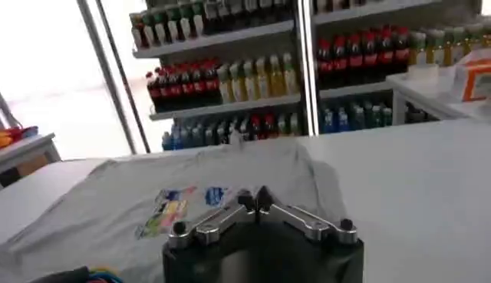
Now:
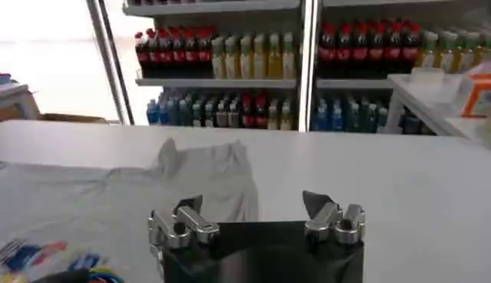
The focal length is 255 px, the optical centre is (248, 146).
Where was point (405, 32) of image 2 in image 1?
[395, 36]
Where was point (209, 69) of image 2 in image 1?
[218, 96]
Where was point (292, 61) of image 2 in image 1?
[294, 77]
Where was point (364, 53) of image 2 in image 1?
[360, 60]
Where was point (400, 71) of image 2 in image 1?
[396, 72]
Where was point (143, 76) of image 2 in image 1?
[156, 111]
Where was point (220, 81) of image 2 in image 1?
[229, 105]
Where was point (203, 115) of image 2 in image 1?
[216, 140]
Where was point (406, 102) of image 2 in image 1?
[408, 98]
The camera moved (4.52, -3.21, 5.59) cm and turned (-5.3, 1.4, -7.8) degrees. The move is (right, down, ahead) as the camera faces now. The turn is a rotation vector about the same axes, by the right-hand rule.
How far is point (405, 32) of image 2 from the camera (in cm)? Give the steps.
In image 1: (395, 36)
Lens distortion: small
Without the rotation = (395, 36) rotated by (5.3, -1.4, 7.8) degrees = (408, 30)
Shift in x = 408 - 405 = 3 px, too small to triangulate
Estimated depth ≈ 112.4 cm
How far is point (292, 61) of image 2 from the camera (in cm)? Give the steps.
In image 1: (294, 77)
Lens distortion: small
Without the rotation = (294, 77) rotated by (5.3, -1.4, 7.8) degrees = (300, 58)
Shift in x = 300 - 292 = 8 px, too small to triangulate
Estimated depth ≈ 123.8 cm
